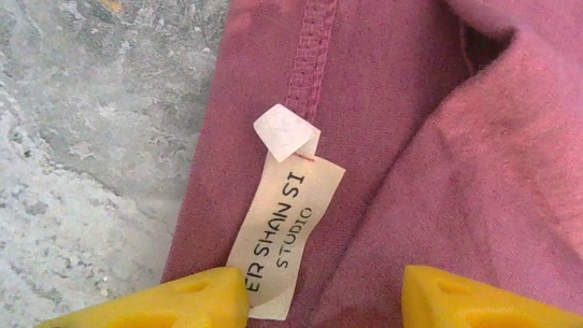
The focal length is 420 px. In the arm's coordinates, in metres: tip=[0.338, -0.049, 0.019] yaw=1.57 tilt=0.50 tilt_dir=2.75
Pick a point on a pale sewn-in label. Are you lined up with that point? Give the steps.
Pale sewn-in label: at (283, 232)
Going straight down, the gripper lands at: (319, 287)
Offset right in the image ~ -0.008 m
Offset up in the image ~ 0.013 m
Image right, in the arm's axes = (cos(yaw), sin(yaw)) = (cos(1.57), sin(1.57)) = (0.001, 1.000)
Image up, in the arm's axes = (-sin(yaw), cos(yaw)) = (-1.000, 0.001)
Move = offset right * image right + offset up * image up = -0.008 * (0.001, 1.000) + 0.013 * (-1.000, 0.001) = (-0.013, -0.008) m
Goal = tip + move = (0.338, -0.049) + (-0.013, -0.008) = (0.325, -0.057) m
Length of the move = sqrt((-0.013)**2 + (-0.008)**2) = 0.015 m
Lined up (within 0.02 m)? 0.015 < 0.02, so yes
